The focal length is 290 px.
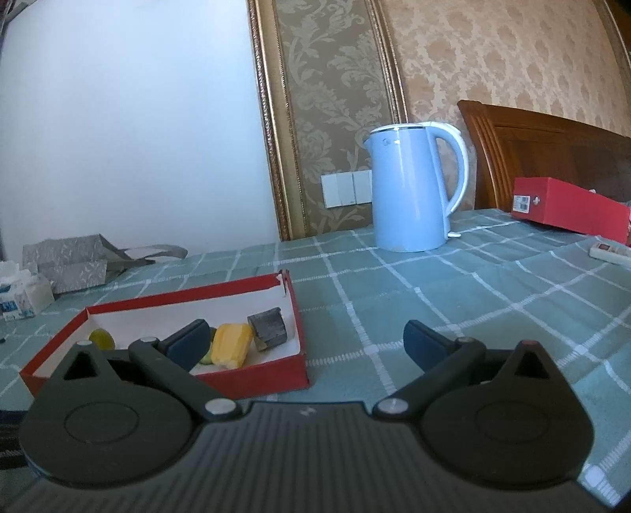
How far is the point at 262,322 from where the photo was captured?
26.5 centimetres

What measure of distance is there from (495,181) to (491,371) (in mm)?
880

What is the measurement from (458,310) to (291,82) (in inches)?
27.35

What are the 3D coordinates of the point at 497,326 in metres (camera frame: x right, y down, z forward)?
(0.187, 0.074, 0.239)

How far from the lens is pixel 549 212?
1.426 ft

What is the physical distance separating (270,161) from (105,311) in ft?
1.764

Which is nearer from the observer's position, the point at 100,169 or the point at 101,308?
the point at 101,308

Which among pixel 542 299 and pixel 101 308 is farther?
pixel 101 308

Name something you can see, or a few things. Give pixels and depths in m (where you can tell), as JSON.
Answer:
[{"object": "red box", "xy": [568, 209]}, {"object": "blue kettle", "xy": [410, 190], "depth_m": 0.491}]

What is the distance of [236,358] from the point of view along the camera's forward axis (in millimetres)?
233

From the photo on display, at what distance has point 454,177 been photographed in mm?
828

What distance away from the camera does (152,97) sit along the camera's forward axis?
731mm

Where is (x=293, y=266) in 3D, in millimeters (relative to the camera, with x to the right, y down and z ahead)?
(-25, 27, 519)

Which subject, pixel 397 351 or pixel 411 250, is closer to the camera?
pixel 397 351

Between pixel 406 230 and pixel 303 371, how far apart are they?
0.367 metres

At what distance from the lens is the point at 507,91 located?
0.813 m

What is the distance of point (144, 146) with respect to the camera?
764mm

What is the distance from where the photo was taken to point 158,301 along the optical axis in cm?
36.9
